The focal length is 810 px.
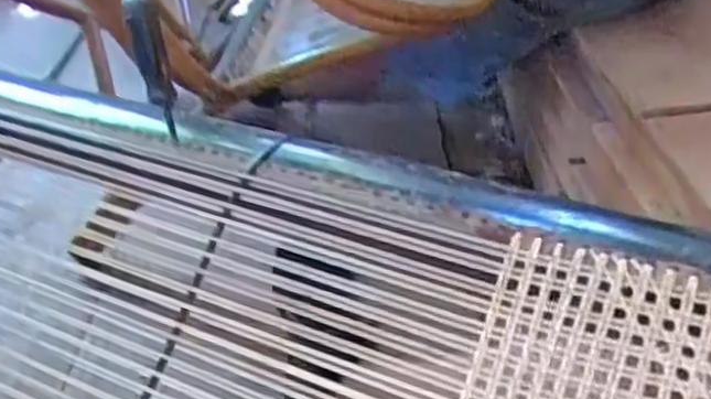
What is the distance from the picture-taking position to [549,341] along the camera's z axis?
463 mm

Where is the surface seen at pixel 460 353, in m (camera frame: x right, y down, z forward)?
(0.062, 0.090, 0.479)

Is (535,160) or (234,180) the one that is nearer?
(234,180)

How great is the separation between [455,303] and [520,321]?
1.61 inches

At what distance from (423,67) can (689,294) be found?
2.988ft

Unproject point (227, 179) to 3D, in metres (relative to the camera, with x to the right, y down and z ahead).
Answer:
(-0.093, -0.015, 0.585)

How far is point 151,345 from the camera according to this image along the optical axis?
1.818 ft

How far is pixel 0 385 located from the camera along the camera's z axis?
58.2 centimetres

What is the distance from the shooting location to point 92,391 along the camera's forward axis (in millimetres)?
555

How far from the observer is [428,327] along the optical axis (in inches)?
19.40

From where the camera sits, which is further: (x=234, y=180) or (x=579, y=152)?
(x=579, y=152)

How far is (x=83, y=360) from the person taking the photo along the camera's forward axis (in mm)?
569

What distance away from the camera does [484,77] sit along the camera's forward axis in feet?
4.386

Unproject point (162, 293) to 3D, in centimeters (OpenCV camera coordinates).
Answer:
(-13.6, 6.6, 56.7)

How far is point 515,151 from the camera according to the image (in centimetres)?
145.5

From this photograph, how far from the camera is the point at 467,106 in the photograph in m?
1.530

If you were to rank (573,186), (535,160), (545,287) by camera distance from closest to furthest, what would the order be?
1. (545,287)
2. (573,186)
3. (535,160)

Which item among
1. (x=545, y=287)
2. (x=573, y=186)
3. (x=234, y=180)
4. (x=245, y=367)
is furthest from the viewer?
(x=573, y=186)

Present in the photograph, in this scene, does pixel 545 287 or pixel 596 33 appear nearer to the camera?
pixel 545 287

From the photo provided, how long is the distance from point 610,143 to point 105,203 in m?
0.663

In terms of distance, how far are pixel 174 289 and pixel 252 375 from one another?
3.58 inches

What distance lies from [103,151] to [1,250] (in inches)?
4.37

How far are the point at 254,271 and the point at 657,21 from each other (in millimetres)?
893
